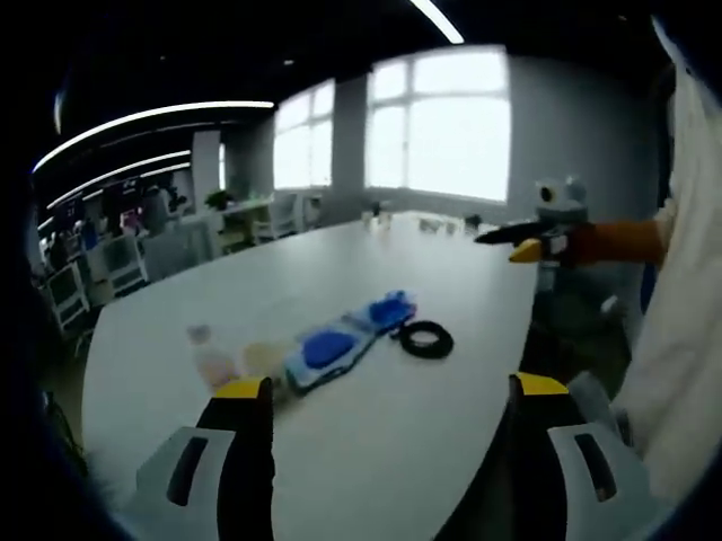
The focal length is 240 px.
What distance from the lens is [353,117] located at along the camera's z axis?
8.574 feet

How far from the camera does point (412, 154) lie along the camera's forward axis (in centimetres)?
240.3

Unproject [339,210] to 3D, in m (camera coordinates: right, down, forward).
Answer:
(-0.634, -0.952, 3.235)

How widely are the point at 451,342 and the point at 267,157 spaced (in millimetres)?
4814

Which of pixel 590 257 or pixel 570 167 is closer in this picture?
pixel 590 257

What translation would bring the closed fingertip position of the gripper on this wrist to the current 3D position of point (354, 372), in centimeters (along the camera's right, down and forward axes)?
(-4.9, 11.6, 27.4)

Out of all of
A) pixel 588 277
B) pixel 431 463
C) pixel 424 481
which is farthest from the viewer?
pixel 588 277

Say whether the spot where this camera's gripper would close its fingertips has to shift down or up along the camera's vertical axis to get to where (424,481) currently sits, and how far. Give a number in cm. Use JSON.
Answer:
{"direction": "down", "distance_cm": 20.3}

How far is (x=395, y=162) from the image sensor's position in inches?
100.59

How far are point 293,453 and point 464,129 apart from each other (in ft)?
8.576

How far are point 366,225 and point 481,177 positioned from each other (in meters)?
1.391

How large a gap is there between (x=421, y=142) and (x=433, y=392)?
8.425 feet

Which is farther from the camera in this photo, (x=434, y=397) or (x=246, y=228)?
(x=246, y=228)

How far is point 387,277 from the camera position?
77.3 centimetres

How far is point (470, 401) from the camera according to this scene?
0.334 meters

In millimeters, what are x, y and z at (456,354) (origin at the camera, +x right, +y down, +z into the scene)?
(142, 151, 443)

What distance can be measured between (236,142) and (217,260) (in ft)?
17.800

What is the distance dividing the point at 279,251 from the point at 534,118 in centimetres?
233.6

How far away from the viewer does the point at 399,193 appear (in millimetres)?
2635

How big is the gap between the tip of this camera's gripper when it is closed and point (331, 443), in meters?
0.237

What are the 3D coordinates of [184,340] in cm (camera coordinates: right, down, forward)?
(-47.7, 15.0, 41.0)

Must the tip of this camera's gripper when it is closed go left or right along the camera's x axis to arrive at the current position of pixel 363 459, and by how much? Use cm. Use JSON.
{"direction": "left", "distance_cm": 2.4}

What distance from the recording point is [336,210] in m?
3.255

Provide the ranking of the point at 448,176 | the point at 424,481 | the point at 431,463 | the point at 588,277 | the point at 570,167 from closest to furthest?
1. the point at 424,481
2. the point at 431,463
3. the point at 588,277
4. the point at 570,167
5. the point at 448,176

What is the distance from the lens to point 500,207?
2050 mm

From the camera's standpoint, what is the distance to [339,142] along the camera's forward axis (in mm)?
2872

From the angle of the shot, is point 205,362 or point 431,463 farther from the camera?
point 431,463
